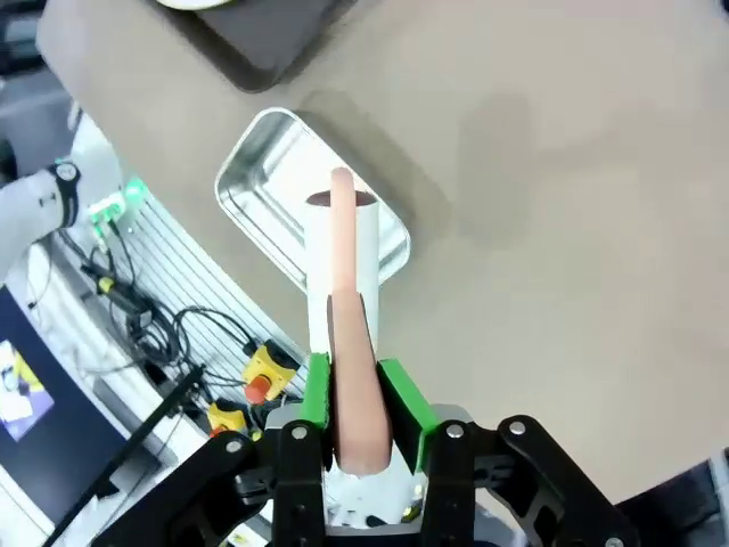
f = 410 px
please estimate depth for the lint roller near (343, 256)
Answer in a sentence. The lint roller near (343, 256) has a depth from the camera of 191 mm.
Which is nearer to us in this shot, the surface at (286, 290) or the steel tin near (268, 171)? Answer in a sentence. Of the steel tin near (268, 171) and the surface at (286, 290), the one nearer the lens is the steel tin near (268, 171).
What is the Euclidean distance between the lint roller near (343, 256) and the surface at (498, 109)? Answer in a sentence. The 3D distance between the lint roller near (343, 256) and the surface at (498, 109) comes to 224 mm.
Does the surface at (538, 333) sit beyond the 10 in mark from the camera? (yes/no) Yes.
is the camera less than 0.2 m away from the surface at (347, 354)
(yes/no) Yes.
